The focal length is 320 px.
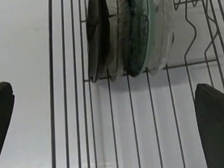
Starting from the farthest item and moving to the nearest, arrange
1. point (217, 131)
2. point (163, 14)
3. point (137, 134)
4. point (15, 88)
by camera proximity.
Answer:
point (15, 88) > point (137, 134) > point (163, 14) > point (217, 131)

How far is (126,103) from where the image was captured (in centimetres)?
49.8

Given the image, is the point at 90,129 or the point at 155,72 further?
the point at 90,129

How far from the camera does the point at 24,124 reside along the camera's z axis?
523 mm

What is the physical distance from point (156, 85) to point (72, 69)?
0.14 meters

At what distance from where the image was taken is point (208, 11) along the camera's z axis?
51.7 centimetres

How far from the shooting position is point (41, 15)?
0.58 meters

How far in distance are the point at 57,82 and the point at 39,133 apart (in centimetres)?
8.5

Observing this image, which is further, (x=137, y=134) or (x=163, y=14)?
(x=137, y=134)

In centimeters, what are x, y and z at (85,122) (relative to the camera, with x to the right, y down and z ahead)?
(-4.1, 5.8, 49.9)

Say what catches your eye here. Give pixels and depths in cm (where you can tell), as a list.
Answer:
- blue-green plate (136, 27): 41.3 cm
- speckled clear plate (113, 31)
- black plate (97, 42): 40.6 cm
- dividers (192, 23): 51.6 cm

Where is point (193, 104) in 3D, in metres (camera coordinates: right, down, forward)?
(0.121, 0.030, 0.477)

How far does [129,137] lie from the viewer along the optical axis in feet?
1.58

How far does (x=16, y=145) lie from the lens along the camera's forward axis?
1.685ft

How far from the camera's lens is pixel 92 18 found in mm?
462

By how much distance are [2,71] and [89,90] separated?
16.5 centimetres

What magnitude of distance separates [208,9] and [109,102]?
0.740 feet

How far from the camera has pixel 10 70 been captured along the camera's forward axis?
22.01 inches
